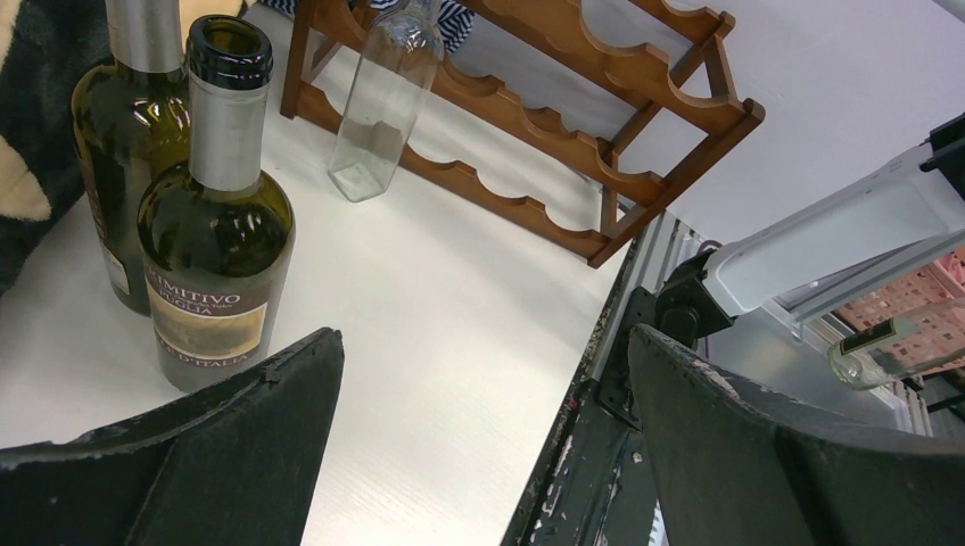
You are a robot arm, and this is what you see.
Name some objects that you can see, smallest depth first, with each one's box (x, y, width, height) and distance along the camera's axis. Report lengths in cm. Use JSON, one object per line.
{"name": "green wine bottle", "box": [138, 16, 157, 376], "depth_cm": 23.0}
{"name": "green wine bottle", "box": [72, 0, 117, 315], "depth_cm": 24.2}
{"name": "dark plush blanket", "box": [0, 0, 244, 296], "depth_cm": 26.6}
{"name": "clear glass bottle", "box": [328, 0, 116, 202], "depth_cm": 41.1}
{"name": "wooden wine rack", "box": [281, 0, 484, 267], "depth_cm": 64.2}
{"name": "pink basket", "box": [834, 247, 131, 127], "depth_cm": 71.1}
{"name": "clear glass bottle", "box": [827, 300, 138, 90], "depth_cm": 72.1}

